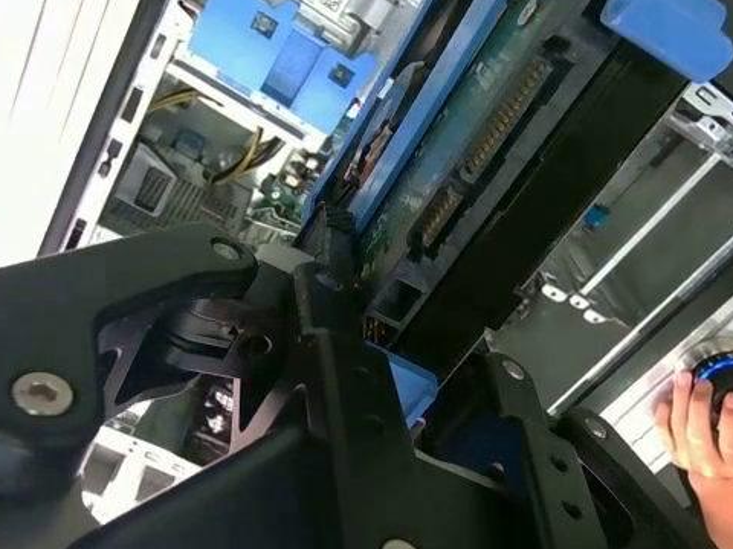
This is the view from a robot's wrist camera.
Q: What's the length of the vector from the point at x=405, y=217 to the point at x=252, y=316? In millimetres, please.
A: 37 millimetres or so.
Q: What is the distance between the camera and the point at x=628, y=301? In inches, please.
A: Looks like 16.1 inches.
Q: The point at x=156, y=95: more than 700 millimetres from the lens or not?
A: no
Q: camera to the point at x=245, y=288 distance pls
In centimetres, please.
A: The point at x=245, y=288 sits about 10.8 centimetres away.
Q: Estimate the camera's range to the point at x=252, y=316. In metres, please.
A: 0.109 metres.
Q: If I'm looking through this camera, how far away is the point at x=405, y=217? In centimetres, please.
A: 12.3 centimetres, roughly.
